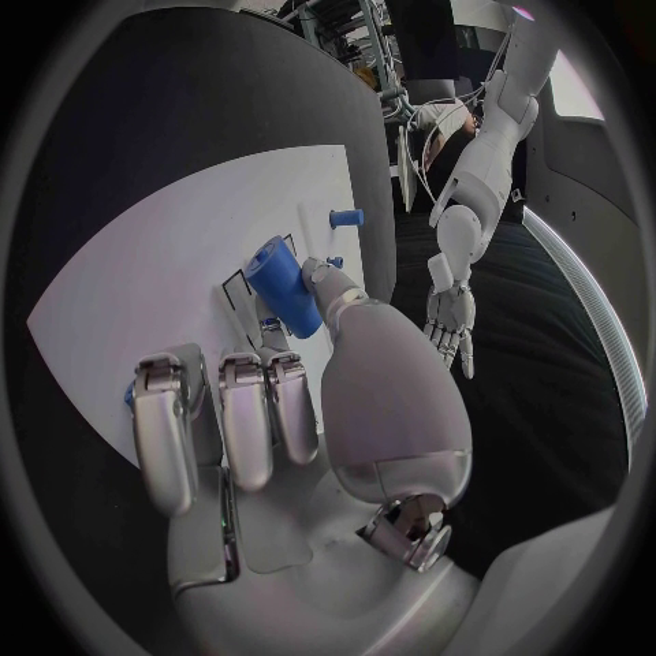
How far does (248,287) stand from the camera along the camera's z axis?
138 mm

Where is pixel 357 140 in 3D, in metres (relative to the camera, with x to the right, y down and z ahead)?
(0.072, -0.316, 0.306)

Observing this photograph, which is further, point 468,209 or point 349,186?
point 349,186

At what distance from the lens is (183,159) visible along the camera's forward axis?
84mm

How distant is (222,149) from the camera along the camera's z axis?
0.106 meters

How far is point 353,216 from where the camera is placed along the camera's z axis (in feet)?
0.691

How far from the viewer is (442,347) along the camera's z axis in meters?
0.317

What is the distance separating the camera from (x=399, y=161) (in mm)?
1208

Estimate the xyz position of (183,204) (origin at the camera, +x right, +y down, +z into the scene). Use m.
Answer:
(-0.093, -0.066, 0.091)

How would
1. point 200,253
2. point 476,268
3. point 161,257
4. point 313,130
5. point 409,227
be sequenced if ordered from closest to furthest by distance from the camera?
point 161,257 < point 200,253 < point 313,130 < point 476,268 < point 409,227

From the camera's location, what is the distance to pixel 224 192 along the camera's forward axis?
0.115 m

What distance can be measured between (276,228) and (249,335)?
0.085 metres

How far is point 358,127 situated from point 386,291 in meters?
0.389

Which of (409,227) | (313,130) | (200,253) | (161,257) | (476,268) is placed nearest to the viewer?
(161,257)

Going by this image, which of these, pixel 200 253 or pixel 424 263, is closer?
pixel 200 253

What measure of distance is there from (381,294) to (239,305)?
0.461 metres

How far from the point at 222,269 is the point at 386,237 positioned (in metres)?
0.525

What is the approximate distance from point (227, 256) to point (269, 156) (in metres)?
0.093

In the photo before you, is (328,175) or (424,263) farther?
(424,263)

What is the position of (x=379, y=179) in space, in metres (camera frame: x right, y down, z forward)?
(0.157, -0.333, 0.440)

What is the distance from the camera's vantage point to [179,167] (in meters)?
0.083

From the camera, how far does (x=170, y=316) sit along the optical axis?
0.094 metres

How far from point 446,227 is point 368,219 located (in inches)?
7.33
